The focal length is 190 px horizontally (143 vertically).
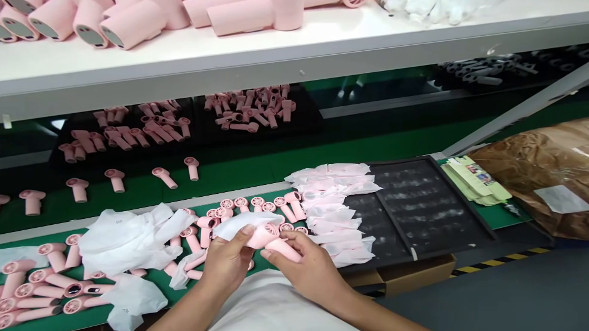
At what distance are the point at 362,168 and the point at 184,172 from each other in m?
0.643

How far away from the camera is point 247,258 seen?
0.286m

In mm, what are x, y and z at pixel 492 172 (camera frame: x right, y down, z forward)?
(721, 39, 735)

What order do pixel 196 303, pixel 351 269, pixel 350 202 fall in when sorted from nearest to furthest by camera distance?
pixel 196 303, pixel 351 269, pixel 350 202

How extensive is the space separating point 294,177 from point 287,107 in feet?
1.432

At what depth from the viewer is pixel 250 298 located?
25.3cm

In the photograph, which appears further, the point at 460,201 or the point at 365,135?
the point at 365,135

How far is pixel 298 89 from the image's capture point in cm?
100.5

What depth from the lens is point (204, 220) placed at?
52.2cm

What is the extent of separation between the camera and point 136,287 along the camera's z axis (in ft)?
1.376

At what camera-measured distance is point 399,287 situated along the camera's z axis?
84.1 cm

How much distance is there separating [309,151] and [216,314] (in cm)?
68.5

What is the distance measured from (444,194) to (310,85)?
0.885 metres

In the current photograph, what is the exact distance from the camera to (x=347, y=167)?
67.9 cm

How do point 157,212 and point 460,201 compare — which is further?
point 460,201

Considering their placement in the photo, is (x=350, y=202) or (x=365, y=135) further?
(x=365, y=135)

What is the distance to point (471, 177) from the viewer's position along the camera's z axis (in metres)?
0.698

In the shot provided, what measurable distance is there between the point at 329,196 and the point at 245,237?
1.309ft

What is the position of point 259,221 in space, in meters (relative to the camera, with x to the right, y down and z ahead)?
(-0.053, 0.115, 0.272)

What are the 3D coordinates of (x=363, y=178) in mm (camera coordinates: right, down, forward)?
(233, 63, 658)

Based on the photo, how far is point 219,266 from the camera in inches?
8.95

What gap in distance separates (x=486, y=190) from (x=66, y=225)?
1.437 m

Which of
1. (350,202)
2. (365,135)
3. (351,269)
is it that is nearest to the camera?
(351,269)
